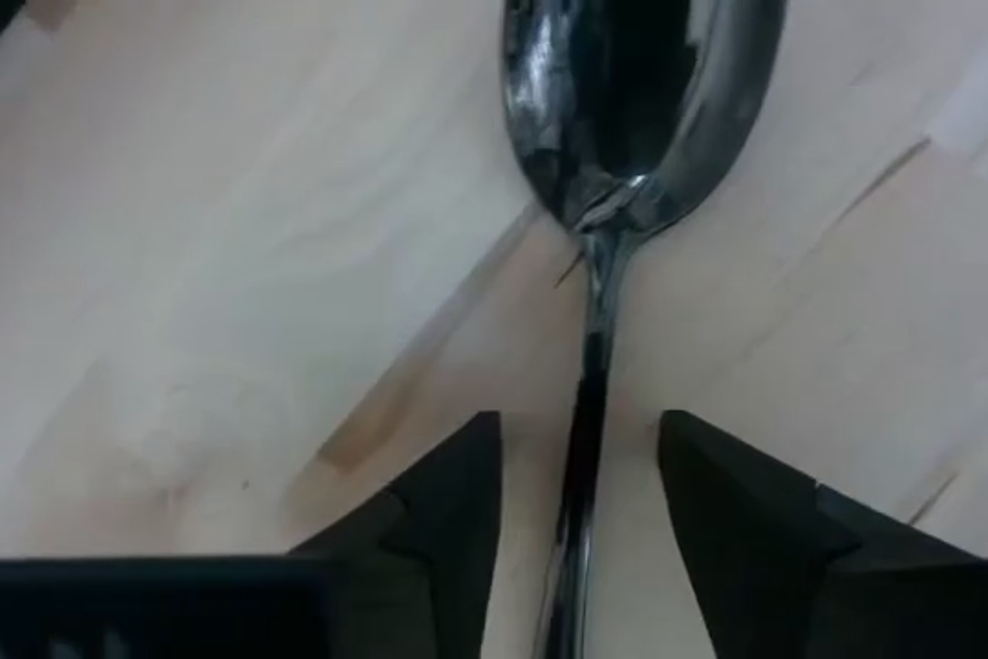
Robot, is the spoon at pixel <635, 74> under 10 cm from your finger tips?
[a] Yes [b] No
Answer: a
